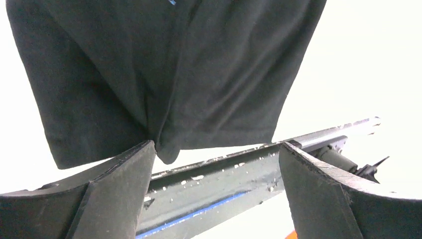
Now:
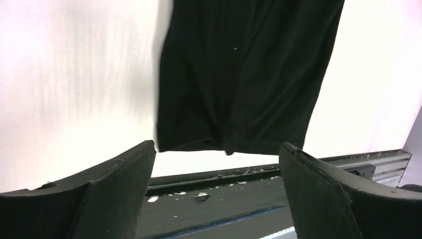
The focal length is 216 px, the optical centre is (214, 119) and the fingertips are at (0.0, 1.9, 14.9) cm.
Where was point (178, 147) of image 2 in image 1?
[85, 160]
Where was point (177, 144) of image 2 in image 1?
[80, 157]
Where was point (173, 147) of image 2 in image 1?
[76, 162]
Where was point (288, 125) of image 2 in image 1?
[257, 111]
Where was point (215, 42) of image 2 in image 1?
out of view
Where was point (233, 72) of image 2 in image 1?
[172, 43]
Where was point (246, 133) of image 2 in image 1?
[200, 125]
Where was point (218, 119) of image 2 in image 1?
[148, 113]
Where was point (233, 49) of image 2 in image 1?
[169, 2]
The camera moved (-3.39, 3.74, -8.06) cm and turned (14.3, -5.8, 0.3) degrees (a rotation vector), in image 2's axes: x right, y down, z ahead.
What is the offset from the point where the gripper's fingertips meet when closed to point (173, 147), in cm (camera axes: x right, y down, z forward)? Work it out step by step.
In image 1: (76, 162)
Lens distortion: small
With the camera's turn undone = (76, 162) rotated by (-14.3, 5.8, -0.3) degrees = (96, 218)
Disparity in x = 96 − 173 = -77 px
Pixels from centre = 96 − 214 = -118 px
Depth = (focal length × move right − pixels from centre × move ahead) ÷ disparity = (216 × (-3.39) − (-118) × (-8.06)) ÷ (-77) = (-732.24 − 951.08) ÷ (-77) = -1683.32 ÷ (-77) = 21.9 cm
Right of the camera = (x − centre x) × depth ÷ focal length = (173 − 214) × 21.9 ÷ 216 = -4.2 cm
Down from the camera = (y − centre y) × depth ÷ focal length = (147 − 119) × 21.9 ÷ 216 = 2.8 cm
From the fingertips = (right, down, depth) − fingertips = (-4.2, 2.8, 21.9) − (0.0, 1.9, 14.9) = (-4.2, 0.9, 7.0) cm
Between the fingers? no
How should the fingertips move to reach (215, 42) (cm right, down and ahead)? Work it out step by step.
In image 1: out of view, so can't triangulate
Estimated depth ≈ 21.6 cm
Right of the camera = (x − centre x) × depth ÷ focal length = (215 − 214) × 21.6 ÷ 216 = 0.1 cm
Down from the camera = (y − centre y) × depth ÷ focal length = (42 − 119) × 21.6 ÷ 216 = -7.7 cm
From the fingertips = (right, down, depth) − fingertips = (0.1, -7.7, 21.6) − (0.0, 1.9, 14.9) = (0.1, -9.6, 6.7) cm
Between the fingers? no
